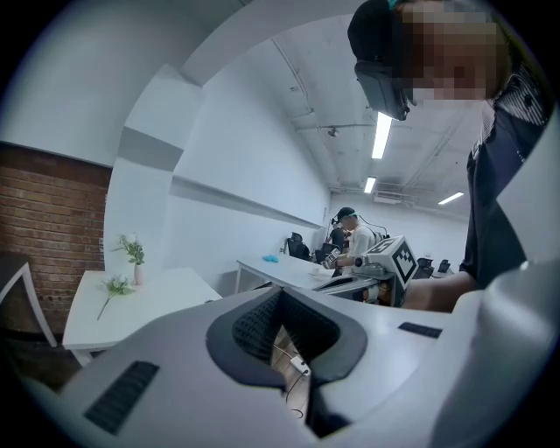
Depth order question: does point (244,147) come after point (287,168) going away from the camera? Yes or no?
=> no
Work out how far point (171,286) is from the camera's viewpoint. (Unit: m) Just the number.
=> 0.65
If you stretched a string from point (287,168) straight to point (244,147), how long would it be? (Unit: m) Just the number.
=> 0.99
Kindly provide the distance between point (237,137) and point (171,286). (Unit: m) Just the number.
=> 1.44
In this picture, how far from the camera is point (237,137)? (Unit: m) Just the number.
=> 1.22
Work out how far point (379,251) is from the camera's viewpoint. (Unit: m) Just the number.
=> 0.18
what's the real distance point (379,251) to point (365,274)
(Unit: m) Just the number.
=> 0.04
